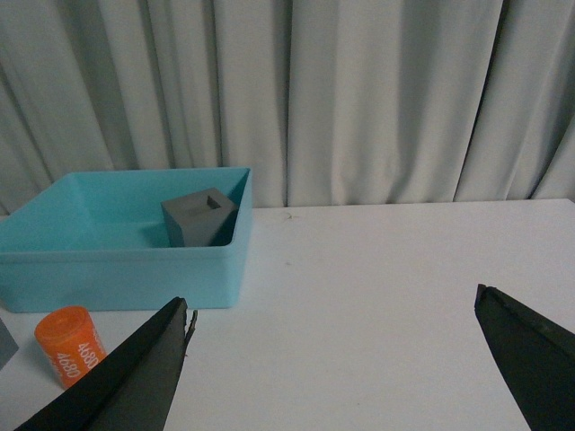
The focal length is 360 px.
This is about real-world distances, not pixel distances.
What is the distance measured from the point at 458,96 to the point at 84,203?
0.655 m

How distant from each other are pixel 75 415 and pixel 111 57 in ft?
1.904

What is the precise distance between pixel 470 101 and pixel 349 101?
0.190 meters

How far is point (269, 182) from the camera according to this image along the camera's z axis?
0.672 metres

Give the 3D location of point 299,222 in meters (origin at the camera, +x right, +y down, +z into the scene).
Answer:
(0.021, 0.004, 0.648)

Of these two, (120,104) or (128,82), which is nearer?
(128,82)

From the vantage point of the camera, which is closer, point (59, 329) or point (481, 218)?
point (59, 329)

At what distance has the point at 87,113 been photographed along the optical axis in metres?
0.584

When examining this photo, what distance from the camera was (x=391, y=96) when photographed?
583mm

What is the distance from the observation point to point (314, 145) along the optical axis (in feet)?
2.019

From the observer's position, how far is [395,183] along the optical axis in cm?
68.3

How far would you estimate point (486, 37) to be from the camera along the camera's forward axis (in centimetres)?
50.9

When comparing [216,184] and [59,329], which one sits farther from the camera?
[216,184]

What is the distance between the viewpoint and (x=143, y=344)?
7.7 centimetres

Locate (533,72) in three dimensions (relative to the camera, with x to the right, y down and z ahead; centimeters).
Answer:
(37.4, -22.5, 54.0)

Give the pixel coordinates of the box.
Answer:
(126,260)

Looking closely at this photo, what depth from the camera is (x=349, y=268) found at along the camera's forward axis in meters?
0.532

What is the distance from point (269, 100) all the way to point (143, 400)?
56.0 cm
